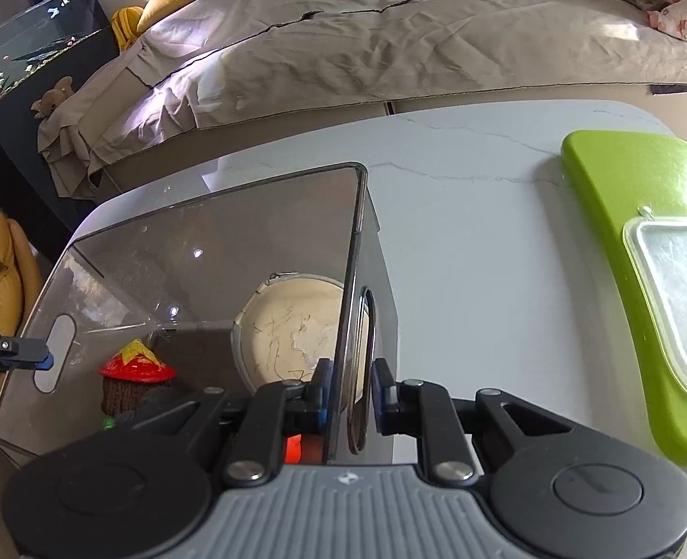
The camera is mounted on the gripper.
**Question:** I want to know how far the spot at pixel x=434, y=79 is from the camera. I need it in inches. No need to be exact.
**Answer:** 30 inches

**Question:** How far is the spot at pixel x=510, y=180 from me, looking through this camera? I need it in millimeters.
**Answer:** 356 millimeters

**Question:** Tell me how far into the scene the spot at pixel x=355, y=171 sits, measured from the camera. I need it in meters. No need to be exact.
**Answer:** 0.17 meters

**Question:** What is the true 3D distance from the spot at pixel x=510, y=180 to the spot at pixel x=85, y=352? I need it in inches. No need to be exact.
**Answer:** 18 inches

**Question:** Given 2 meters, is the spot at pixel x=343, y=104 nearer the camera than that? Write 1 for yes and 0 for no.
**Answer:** 1

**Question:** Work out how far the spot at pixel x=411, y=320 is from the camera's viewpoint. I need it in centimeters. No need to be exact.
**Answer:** 29 centimeters

